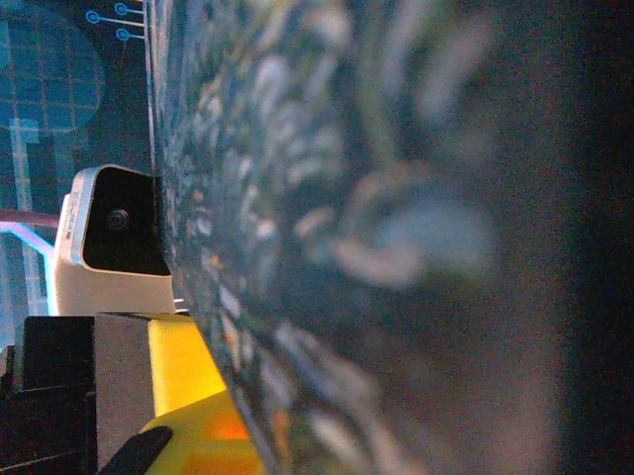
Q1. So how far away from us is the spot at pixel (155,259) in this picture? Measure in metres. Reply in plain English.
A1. Looks like 0.167 meters.

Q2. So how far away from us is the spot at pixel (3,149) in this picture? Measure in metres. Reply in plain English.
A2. Looks like 0.554 meters.

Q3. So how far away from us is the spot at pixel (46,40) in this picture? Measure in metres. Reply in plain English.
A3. Looks like 0.559 meters.

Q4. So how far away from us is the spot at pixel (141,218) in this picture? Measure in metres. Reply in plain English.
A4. Looks like 0.163 meters.

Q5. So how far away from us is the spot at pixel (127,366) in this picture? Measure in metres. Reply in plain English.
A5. Looks like 0.107 meters.

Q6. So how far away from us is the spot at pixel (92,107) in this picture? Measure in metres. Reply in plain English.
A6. Looks like 0.594 meters.

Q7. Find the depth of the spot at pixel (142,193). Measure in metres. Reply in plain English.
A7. About 0.162 meters from the camera.

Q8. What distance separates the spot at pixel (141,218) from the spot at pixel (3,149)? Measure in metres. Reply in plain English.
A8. 0.558 meters or so.

